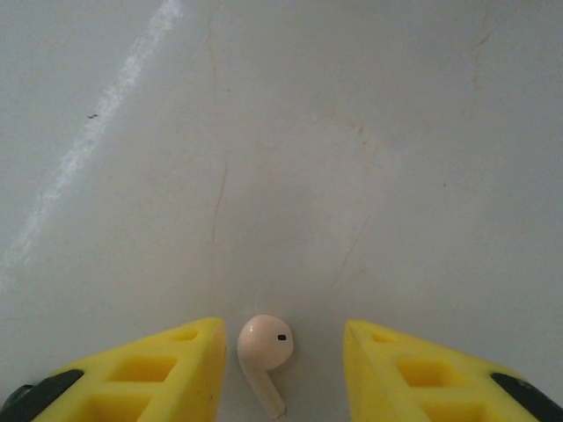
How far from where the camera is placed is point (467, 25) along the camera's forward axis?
11.4 cm

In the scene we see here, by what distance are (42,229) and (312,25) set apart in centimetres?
10.8

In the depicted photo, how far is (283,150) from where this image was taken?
11.1 cm

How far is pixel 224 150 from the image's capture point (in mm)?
110

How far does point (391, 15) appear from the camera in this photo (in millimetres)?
113

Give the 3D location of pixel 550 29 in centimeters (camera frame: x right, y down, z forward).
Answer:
(9.1, -6.0, 11.5)

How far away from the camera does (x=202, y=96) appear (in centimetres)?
11.0

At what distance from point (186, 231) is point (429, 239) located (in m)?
0.079

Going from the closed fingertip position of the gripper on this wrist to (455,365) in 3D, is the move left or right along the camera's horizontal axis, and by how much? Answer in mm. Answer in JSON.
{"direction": "right", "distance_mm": 33}

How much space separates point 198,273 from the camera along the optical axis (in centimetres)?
10.9

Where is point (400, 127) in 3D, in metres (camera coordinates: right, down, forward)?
(0.040, -0.027, 0.112)

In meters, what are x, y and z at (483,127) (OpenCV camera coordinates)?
(0.068, -0.027, 0.113)

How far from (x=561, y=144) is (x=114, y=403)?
0.146m

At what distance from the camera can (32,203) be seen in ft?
0.353

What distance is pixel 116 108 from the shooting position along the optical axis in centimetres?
10.9

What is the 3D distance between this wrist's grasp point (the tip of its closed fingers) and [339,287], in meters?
0.027

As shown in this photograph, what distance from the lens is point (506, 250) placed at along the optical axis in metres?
0.113

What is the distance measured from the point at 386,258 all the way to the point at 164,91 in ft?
0.292

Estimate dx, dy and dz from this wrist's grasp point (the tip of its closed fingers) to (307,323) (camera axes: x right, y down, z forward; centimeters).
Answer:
(0.8, 0.3, 1.7)

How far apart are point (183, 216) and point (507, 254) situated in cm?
10.7

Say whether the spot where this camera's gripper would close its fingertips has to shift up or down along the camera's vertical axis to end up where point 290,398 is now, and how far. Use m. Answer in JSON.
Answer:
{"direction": "down", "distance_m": 0.027}

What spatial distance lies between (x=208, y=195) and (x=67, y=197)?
45 mm
